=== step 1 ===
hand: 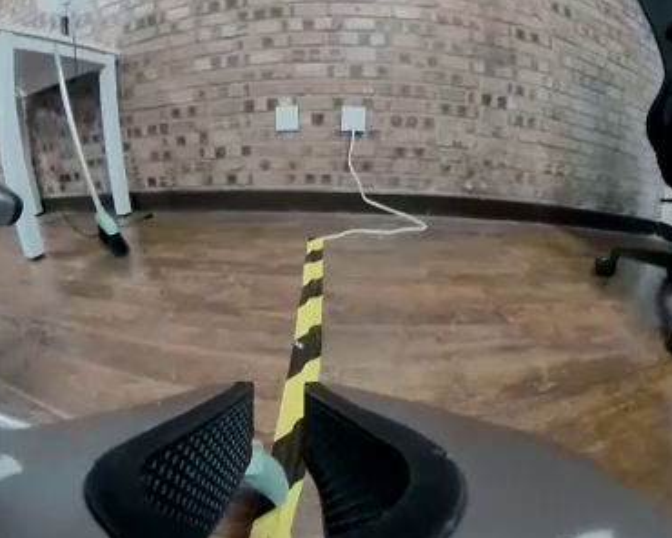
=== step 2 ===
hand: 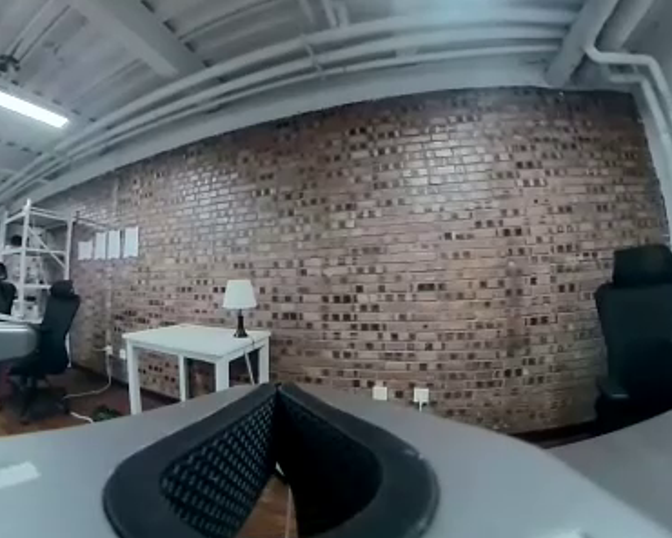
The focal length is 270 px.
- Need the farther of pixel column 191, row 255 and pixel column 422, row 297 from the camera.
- Pixel column 191, row 255
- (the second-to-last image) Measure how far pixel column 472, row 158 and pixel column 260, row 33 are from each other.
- 972 mm
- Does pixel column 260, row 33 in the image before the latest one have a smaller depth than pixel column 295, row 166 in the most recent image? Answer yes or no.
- Yes
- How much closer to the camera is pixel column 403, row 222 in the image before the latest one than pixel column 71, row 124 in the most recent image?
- 962 mm
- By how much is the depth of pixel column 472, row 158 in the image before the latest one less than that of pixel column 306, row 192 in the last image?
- 803 mm
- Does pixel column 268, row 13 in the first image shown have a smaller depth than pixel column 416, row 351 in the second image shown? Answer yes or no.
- Yes
